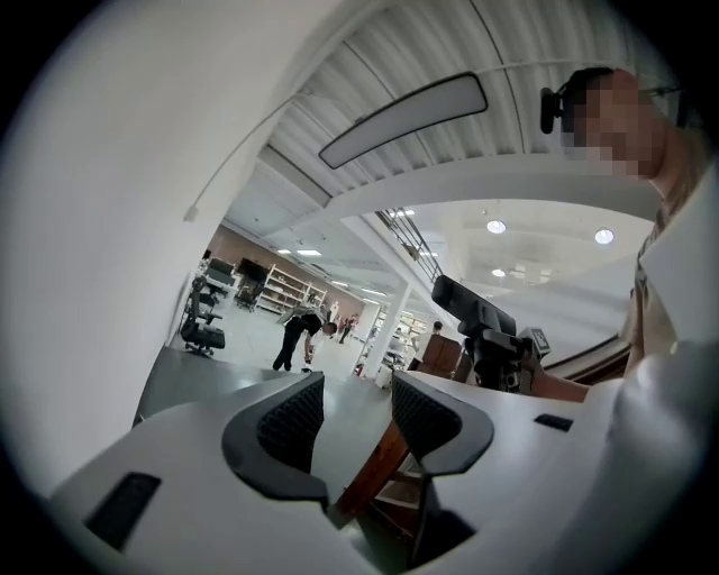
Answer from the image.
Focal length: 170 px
Q1. How far away from the viewer does point 233,279 sit?
a: 642 centimeters
b: 395 centimeters
A1. b

Q2. How far away from the viewer does point 387,335 sit?
a: 126 centimeters
b: 74 centimeters
c: 216 centimeters
d: 368 centimeters
A2. d

Q3. How far away from the viewer does point 390,430 sit?
a: 18 centimeters
b: 9 centimeters
c: 37 centimeters
d: 73 centimeters
A3. d

Q4. How far away from the viewer does point 230,321 sit?
a: 376 centimeters
b: 541 centimeters
c: 780 centimeters
d: 1124 centimeters
A4. a

